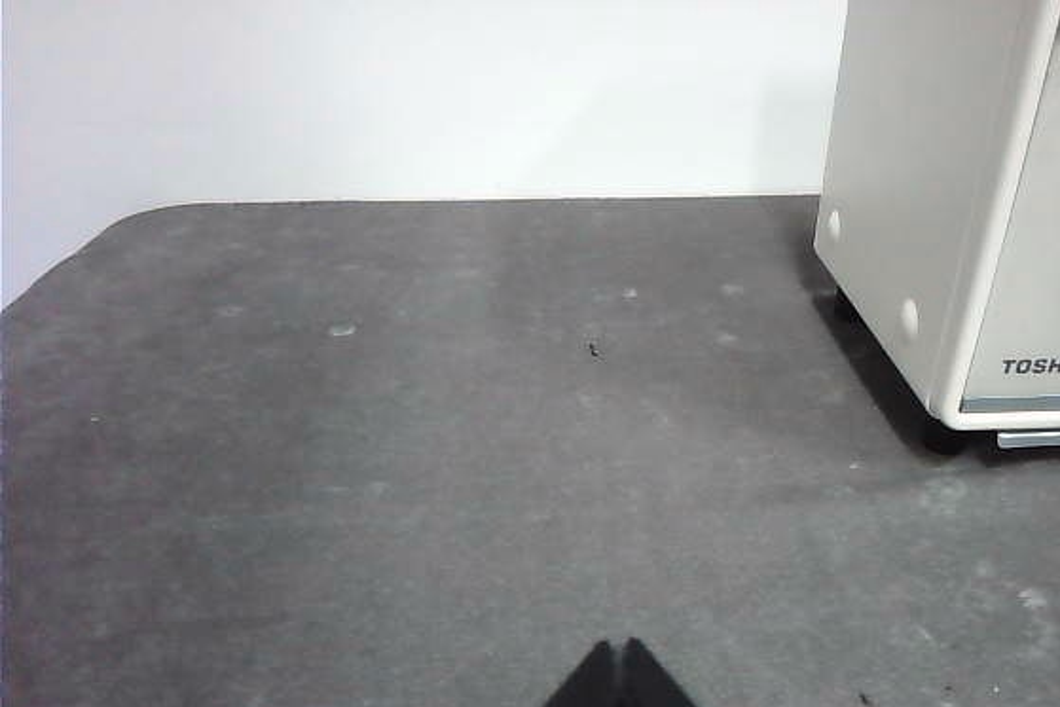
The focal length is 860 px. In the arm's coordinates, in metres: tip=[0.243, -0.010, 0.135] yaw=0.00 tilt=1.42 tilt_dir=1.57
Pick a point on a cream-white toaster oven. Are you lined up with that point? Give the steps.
Cream-white toaster oven: at (1017, 209)
Spot straight below the gripper: below the picture
Gap right in the picture ≈ 0.141 m
Gap up in the picture ≈ 0.221 m
Picture right, in the arm's axes = (cos(yaw), sin(yaw)) = (cos(0.00), sin(0.00)) = (1.000, 0.000)
Picture up, in the arm's axes = (-sin(yaw), cos(yaw)) = (0.000, 1.000)
Move = gap right × picture right + gap up × picture up = 0.141 × (1.000, 0.000) + 0.221 × (0.000, 1.000) = (0.141, 0.221) m
Goal = tip + move = (0.243, -0.010) + (0.141, 0.221) = (0.384, 0.211) m
Length of the move = √(0.141² + 0.221²) = 0.262 m
Lined up (within 0.02 m)? 0.262 ≥ 0.02, so no
